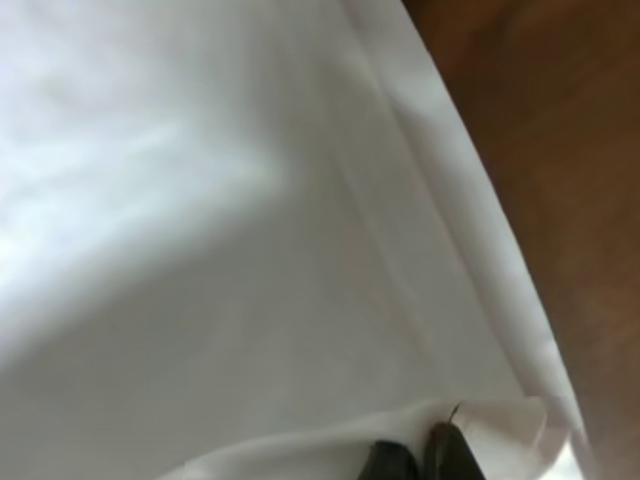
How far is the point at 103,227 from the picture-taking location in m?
0.184

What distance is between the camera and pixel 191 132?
0.582ft

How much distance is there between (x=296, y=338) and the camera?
18.3 centimetres

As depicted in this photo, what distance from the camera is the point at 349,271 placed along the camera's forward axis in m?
0.178

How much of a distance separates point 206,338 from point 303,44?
8.7cm

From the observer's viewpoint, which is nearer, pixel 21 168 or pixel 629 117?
pixel 629 117

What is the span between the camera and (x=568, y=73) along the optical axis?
6.47 inches

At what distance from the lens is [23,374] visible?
0.193 meters

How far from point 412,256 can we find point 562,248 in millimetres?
44

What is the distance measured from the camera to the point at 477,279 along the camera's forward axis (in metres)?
0.173

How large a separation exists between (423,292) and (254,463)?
7.3 cm

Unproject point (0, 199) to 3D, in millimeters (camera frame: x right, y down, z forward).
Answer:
(-86, -11, 186)

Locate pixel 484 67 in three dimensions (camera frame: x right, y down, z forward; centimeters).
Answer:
(4.6, -4.8, 16.7)

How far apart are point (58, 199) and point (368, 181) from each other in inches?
3.37

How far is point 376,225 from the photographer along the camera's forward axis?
176 millimetres

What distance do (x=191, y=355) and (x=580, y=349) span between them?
114 millimetres

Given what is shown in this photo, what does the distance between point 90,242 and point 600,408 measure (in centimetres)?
15.5

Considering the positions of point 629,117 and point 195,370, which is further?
point 195,370

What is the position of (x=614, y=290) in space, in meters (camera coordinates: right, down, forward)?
(0.086, 0.015, 0.169)

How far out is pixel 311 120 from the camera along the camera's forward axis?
0.173 meters
